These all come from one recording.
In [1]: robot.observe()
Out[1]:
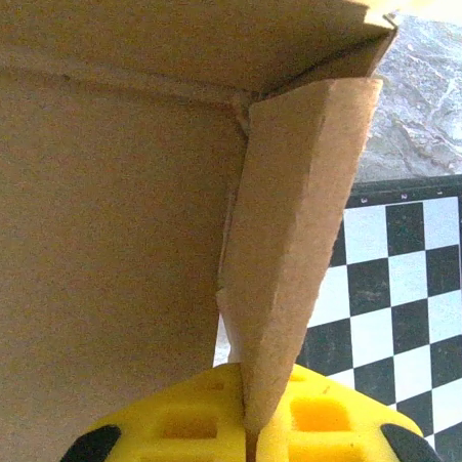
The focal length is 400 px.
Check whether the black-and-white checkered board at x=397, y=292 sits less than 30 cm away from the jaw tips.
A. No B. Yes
B. Yes
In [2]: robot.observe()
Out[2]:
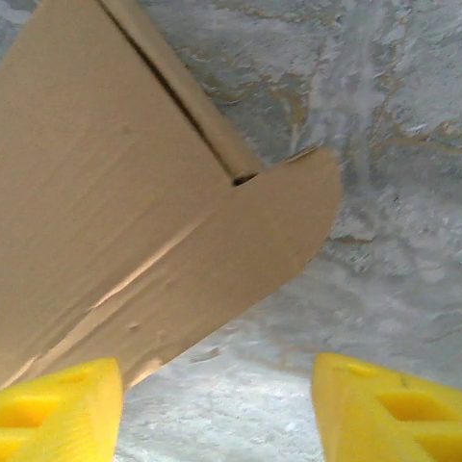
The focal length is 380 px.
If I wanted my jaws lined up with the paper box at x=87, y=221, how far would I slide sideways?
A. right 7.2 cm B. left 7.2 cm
B. left 7.2 cm
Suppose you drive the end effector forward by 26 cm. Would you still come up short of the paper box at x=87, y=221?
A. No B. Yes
A. No
